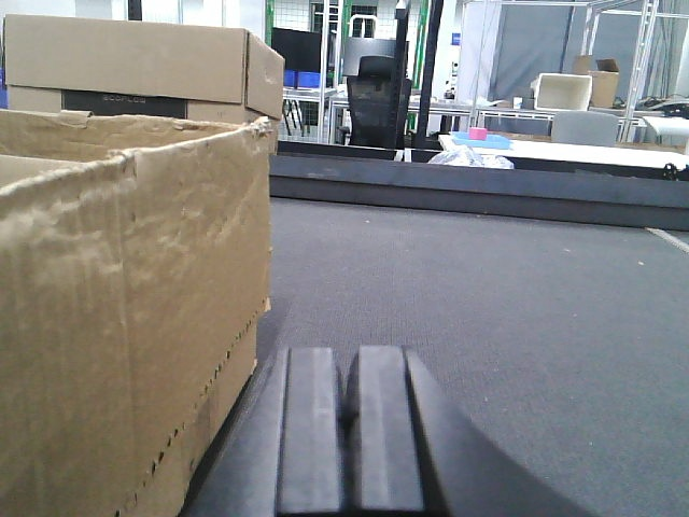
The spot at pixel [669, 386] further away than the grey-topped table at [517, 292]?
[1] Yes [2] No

2

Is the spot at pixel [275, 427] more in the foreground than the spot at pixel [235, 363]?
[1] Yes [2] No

1

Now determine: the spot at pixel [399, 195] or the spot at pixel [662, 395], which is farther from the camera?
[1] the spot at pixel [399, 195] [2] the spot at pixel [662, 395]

1

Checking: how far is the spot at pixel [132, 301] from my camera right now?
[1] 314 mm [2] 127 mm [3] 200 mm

3

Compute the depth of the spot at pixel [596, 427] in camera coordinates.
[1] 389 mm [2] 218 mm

1

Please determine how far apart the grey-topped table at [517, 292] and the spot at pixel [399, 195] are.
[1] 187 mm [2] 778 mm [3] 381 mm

3

